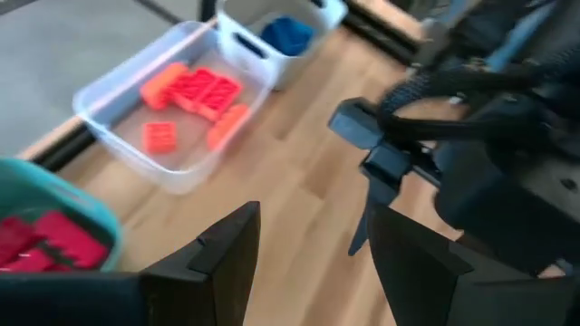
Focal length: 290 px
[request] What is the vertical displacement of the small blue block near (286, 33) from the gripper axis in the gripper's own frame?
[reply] up 3.8 inches
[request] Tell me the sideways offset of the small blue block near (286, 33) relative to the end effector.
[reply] left 0.8 inches
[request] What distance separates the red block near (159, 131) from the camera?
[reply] roughly 14.0 inches
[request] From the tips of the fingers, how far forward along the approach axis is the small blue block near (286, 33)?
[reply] roughly 16.9 inches
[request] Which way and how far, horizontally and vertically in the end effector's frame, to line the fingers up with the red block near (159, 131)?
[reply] left 6.8 inches and down 1.1 inches
